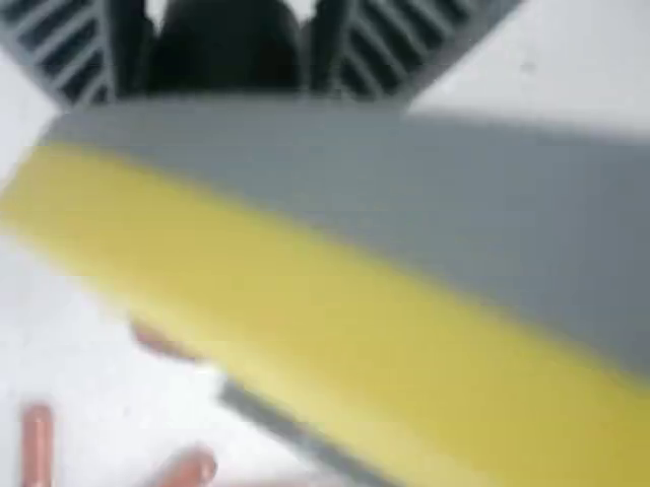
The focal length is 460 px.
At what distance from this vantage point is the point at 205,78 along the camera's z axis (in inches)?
3.28

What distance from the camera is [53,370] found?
24.4 centimetres

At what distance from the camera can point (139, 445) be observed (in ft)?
0.712

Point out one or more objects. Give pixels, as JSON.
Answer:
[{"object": "dark sleeve", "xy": [224, 42]}]

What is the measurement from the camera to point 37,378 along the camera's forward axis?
241mm

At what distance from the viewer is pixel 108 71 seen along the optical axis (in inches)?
3.17

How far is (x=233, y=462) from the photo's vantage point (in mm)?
211

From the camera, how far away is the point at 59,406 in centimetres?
23.1

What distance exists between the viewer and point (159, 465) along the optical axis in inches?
8.31

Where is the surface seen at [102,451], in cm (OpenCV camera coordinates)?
(-10.1, 10.1, 21.6)
